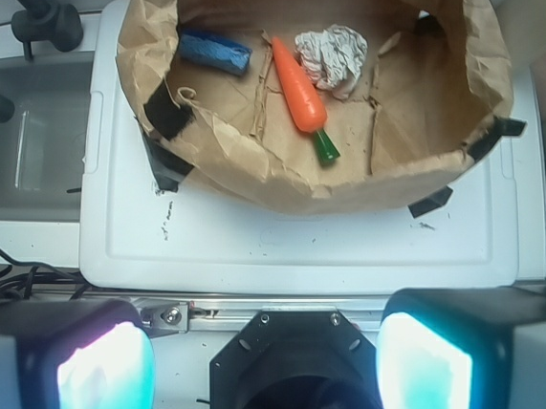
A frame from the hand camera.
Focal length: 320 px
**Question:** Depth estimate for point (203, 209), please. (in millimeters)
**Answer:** 287 millimeters

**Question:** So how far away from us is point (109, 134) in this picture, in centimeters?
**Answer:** 29.1 centimeters

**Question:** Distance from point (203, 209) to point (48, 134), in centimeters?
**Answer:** 24.7 centimeters

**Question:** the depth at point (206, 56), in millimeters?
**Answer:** 280 millimeters

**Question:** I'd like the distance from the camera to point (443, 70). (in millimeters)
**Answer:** 289 millimeters

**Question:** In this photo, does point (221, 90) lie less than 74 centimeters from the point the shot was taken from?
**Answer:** Yes

